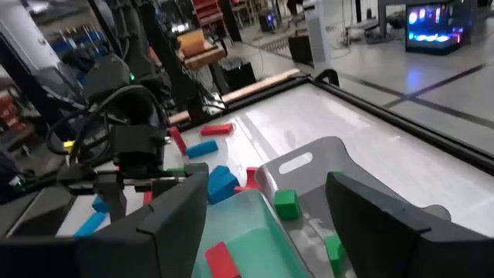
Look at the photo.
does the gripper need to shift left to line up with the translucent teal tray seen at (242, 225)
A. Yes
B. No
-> A
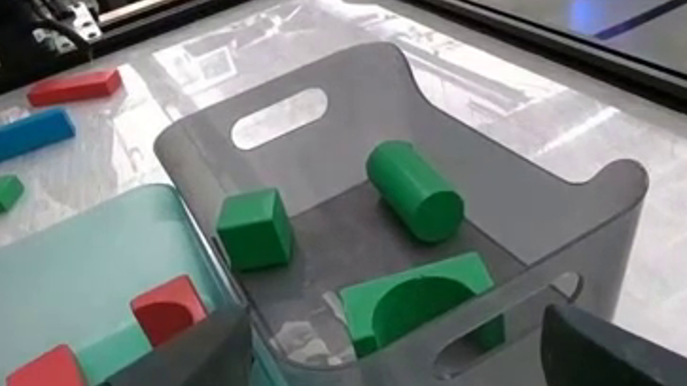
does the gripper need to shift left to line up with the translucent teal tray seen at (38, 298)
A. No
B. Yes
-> B
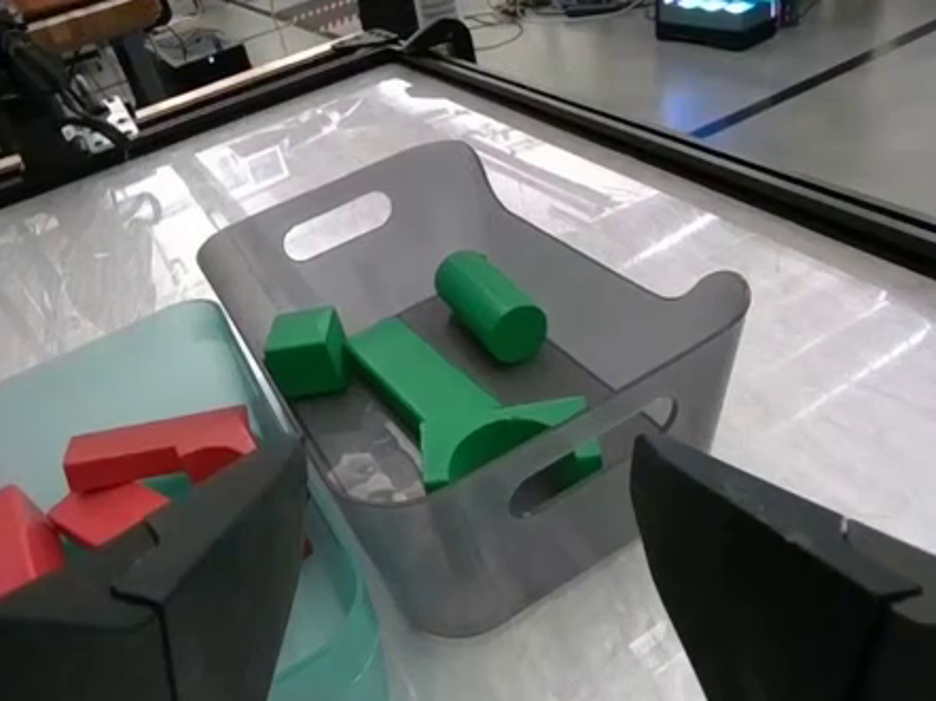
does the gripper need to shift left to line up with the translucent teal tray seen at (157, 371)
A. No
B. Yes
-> B
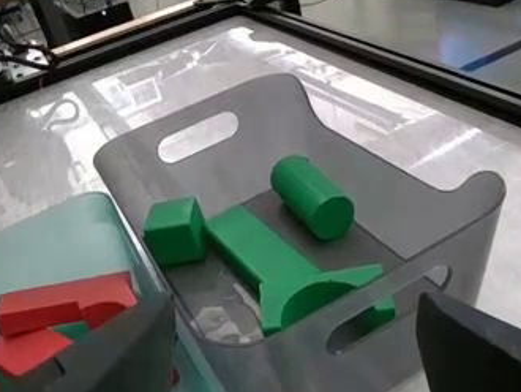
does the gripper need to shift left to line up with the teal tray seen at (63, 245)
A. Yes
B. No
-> A
